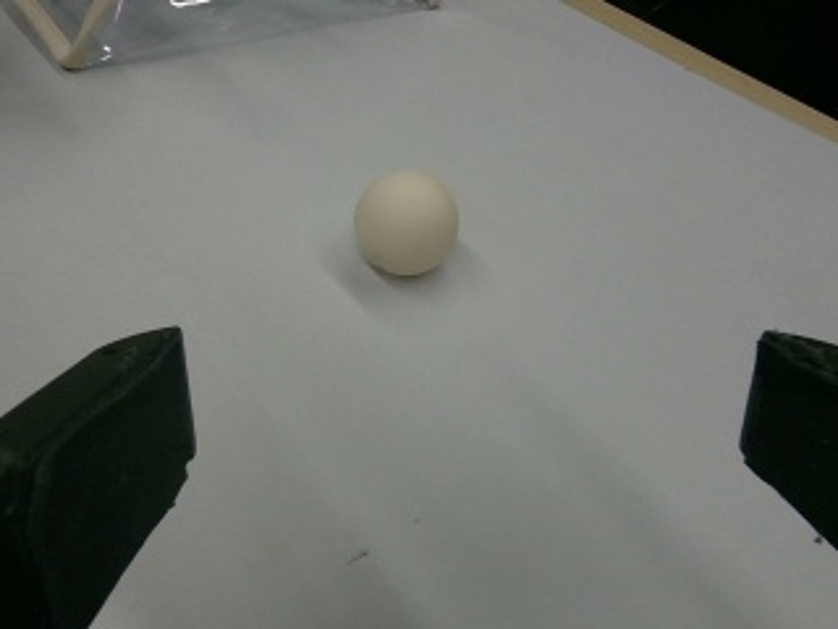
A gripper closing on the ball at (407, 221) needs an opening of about 1.5 inches.
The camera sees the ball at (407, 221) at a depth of 7.9 inches.
